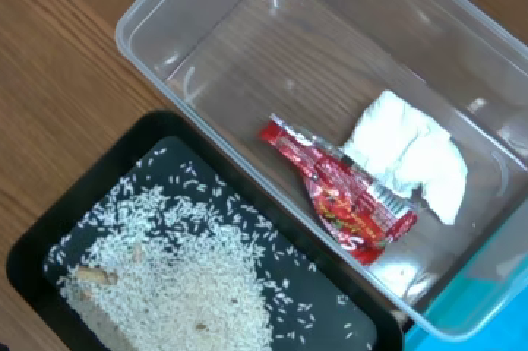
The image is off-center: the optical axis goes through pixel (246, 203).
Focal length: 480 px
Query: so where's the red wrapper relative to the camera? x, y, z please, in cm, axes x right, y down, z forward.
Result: (9.3, 1.0, 36.2)
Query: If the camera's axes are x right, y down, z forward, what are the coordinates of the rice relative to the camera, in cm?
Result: (-5.7, 9.5, 39.6)
